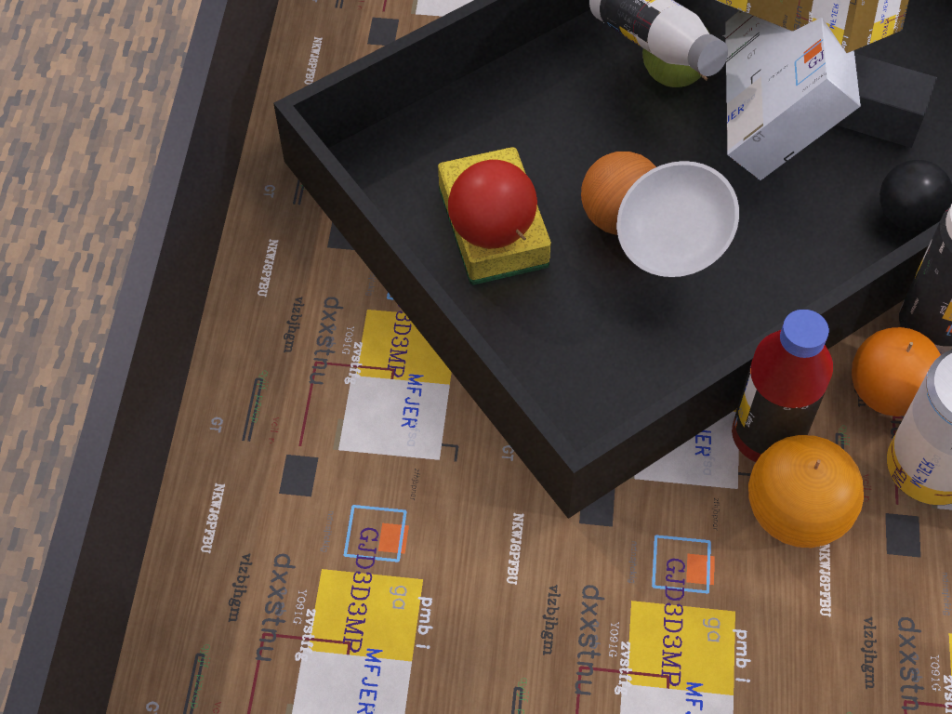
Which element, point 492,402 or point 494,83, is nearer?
point 492,402

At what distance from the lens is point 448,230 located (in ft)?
3.929

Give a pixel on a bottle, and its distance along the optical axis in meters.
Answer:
(665, 32), 1.171 meters

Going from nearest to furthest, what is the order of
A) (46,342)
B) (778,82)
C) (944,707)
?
(944,707)
(778,82)
(46,342)

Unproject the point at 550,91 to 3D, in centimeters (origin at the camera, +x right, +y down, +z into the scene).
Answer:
(6.5, -23.0, 127.2)

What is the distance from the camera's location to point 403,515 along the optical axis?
107.1 cm

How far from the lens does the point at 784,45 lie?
3.861 feet

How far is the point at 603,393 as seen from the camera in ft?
3.672

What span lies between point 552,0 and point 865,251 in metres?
0.346

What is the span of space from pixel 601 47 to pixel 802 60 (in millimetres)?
217

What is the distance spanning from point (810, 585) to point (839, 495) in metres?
0.078

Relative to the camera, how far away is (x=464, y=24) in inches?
48.32

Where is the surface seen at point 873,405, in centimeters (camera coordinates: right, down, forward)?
(29.4, 3.6, 108.9)

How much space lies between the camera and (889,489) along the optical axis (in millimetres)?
1081

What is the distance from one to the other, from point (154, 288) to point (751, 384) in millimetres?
421

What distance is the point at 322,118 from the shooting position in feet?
3.957

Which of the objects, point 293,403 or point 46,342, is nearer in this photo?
point 293,403

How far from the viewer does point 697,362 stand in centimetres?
113.3
